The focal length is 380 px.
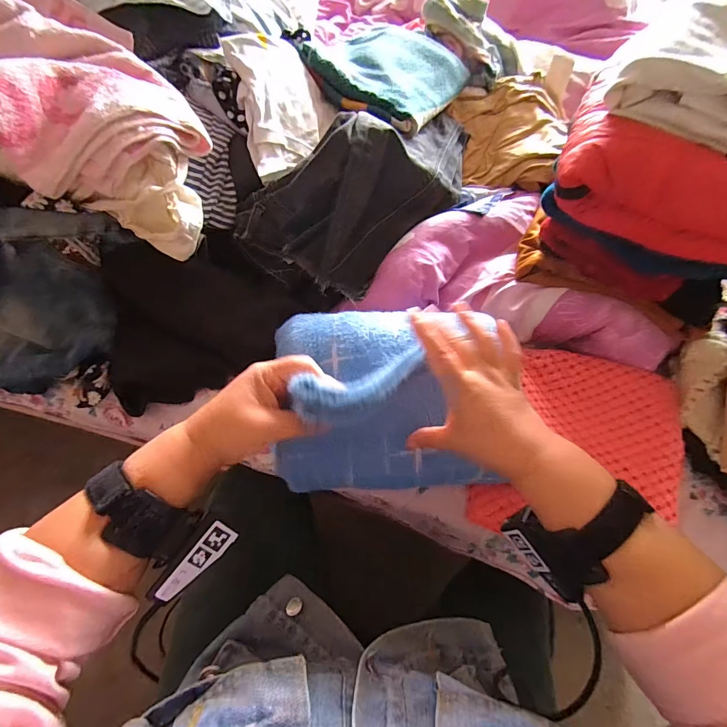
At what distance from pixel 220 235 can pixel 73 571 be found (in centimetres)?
42.4

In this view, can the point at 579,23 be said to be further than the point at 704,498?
Yes

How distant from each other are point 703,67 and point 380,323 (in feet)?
1.116

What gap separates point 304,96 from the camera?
53.9 cm

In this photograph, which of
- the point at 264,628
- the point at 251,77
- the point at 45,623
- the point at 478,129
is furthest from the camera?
the point at 478,129

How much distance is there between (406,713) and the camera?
245mm

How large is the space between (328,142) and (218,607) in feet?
1.913

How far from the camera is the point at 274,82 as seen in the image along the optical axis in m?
0.514

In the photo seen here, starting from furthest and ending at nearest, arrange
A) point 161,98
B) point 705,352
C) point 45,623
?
point 705,352, point 161,98, point 45,623

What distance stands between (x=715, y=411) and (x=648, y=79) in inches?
13.77

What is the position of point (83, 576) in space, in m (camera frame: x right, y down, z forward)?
(-0.170, 0.130, 0.229)

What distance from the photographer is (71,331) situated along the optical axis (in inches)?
18.30

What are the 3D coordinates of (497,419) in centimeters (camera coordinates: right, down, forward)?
(9.9, 4.2, 27.9)

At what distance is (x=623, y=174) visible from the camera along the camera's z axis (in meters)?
0.337

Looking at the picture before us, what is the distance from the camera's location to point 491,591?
58.8cm

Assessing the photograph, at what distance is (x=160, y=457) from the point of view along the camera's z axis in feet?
0.869

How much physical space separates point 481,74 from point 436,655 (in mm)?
863

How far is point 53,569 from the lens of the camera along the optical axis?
0.723ft

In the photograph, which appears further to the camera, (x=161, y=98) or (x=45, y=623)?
(x=161, y=98)

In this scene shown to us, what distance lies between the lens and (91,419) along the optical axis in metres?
0.489

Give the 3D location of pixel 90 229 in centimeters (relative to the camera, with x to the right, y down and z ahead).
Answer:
(-30.5, -15.0, 41.9)

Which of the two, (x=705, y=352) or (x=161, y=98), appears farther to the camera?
(x=705, y=352)

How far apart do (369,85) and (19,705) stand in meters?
0.715
